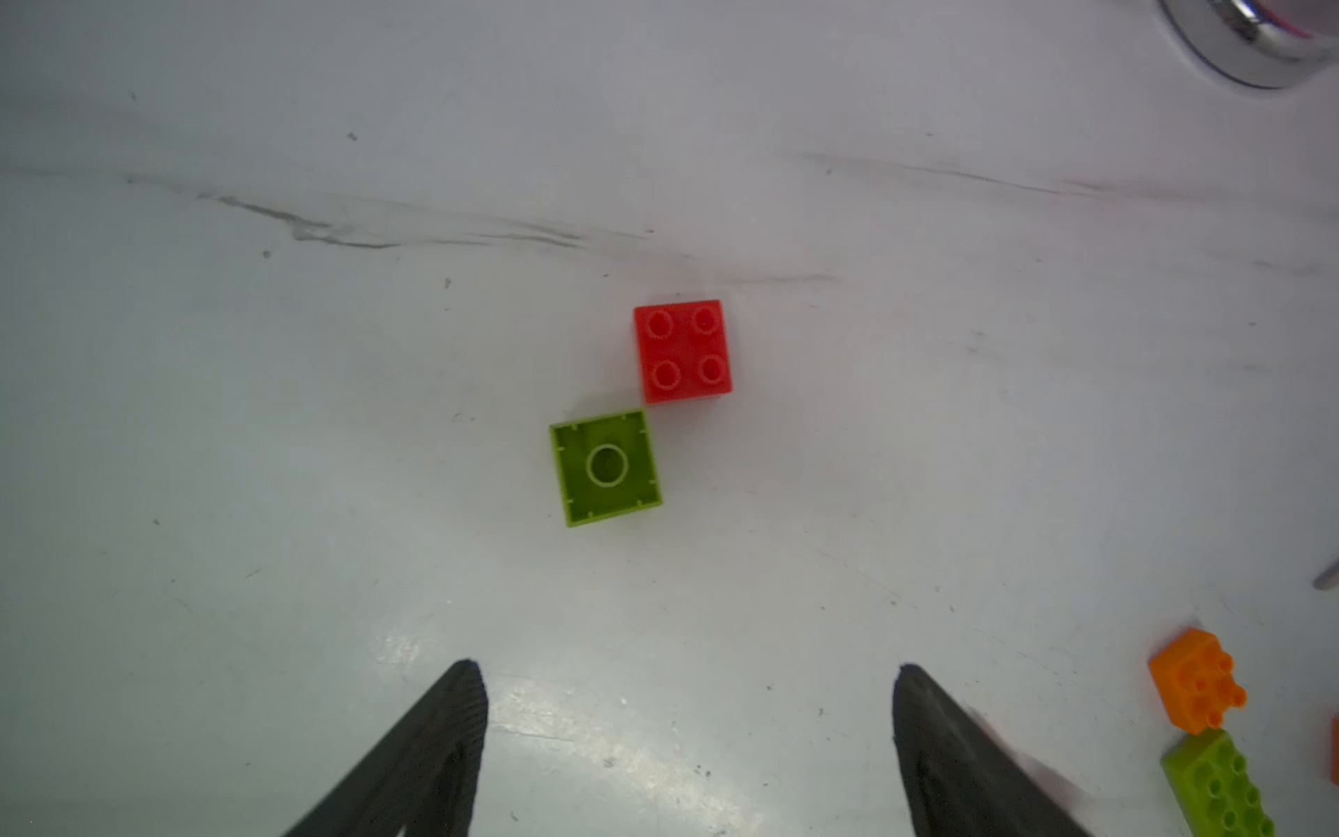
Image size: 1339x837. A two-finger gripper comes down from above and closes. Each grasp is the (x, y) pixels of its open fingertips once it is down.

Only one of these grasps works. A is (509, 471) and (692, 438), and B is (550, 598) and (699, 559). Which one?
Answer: A

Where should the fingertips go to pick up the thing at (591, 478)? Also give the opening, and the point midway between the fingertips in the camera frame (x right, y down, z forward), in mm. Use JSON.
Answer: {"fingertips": [[528, 481], [679, 447]], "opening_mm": 54, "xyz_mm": [-31, 15, 168]}

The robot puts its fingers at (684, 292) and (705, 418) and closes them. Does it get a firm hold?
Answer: Yes

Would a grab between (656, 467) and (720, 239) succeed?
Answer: No

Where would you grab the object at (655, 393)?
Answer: [[587, 301], [763, 415]]

